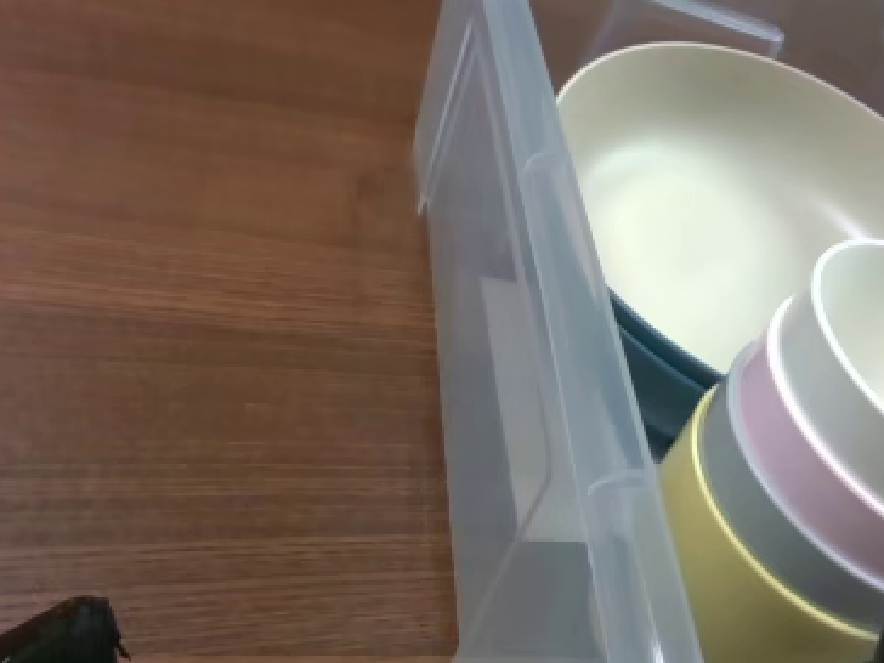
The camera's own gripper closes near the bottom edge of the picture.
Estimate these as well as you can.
The left/right displacement of the large bowl located at 744,166 relative to the tool tip is 4.6 in right.
The large bowl located at 744,166 appears at a camera distance of 14.9 in.
